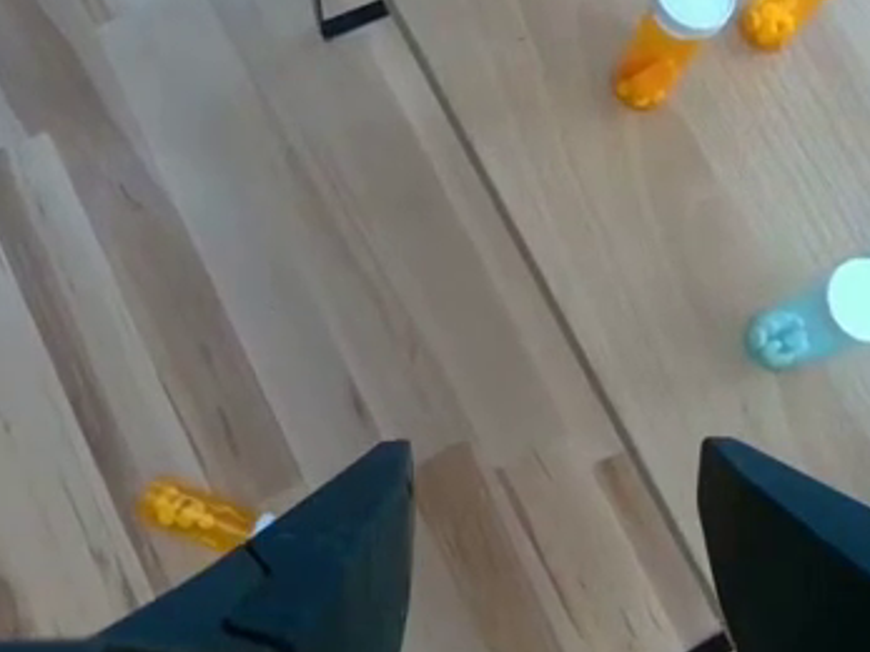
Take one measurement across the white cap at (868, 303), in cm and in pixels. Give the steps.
Physical size: about 2.5 cm
Edges: (868, 259), (868, 342)
Size in pixels = 342 - 259 = 83 px
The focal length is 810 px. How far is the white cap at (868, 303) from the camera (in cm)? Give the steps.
Distance from the camera = focal length * physical size / size in pixels = 810 * 2.5 / 83 = 24.4 cm
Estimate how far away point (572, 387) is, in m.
0.443
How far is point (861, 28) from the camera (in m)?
0.333
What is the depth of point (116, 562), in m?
0.393
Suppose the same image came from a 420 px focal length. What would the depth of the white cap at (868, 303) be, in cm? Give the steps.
Distance from the camera = focal length * physical size / size in pixels = 420 * 2.5 / 83 = 12.7 cm
